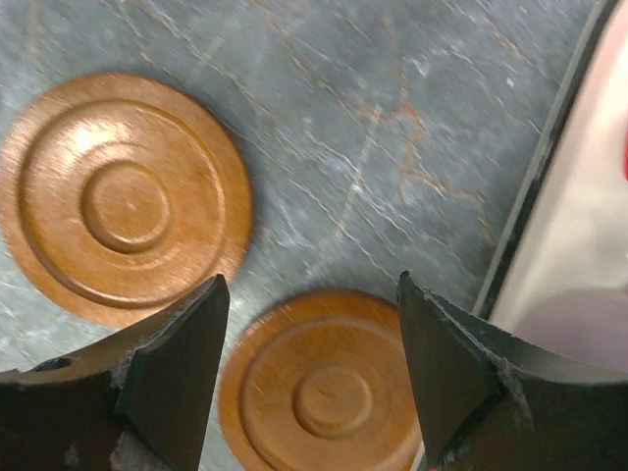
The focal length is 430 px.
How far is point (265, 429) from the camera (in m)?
0.205
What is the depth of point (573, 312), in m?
0.187
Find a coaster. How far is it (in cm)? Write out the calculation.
Location: (124, 200)
Endpoints: (9, 245), (230, 141)
Span in pixels = sqrt((230 - 9)^2 + (245 - 141)^2) = 244 px
Actual span: about 10.7 cm
Distance = focal length * actual span / span in pixels = 430 * 10.7 / 244 = 18.9 cm
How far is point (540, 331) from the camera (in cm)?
19.0
